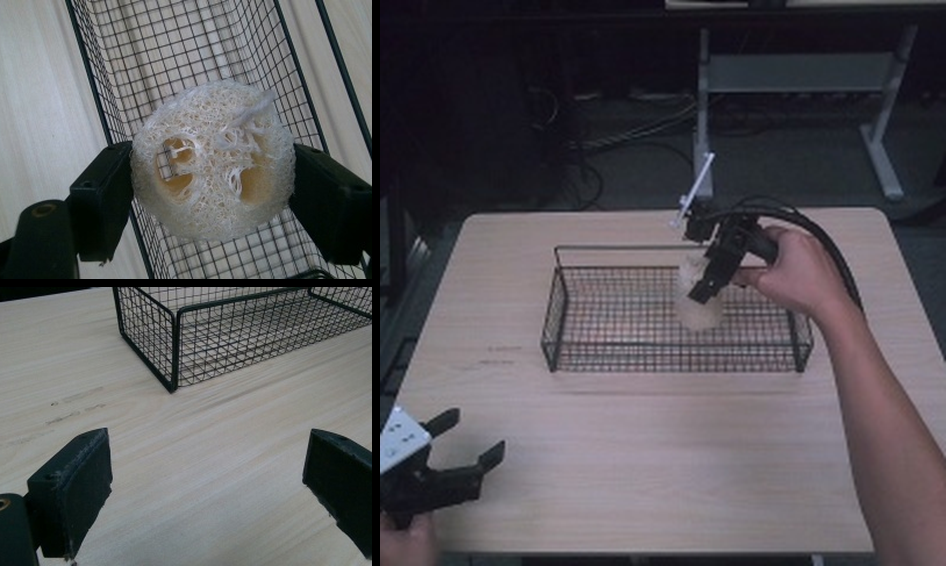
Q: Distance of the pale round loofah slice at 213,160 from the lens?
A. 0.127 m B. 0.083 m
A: B. 0.083 m
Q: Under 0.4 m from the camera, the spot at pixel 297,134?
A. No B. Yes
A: B. Yes
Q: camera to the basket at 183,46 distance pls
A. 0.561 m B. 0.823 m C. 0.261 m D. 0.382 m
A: C. 0.261 m
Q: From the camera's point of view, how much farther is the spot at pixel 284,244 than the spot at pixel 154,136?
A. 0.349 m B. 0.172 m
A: B. 0.172 m
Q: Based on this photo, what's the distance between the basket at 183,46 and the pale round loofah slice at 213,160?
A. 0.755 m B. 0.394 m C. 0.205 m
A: C. 0.205 m
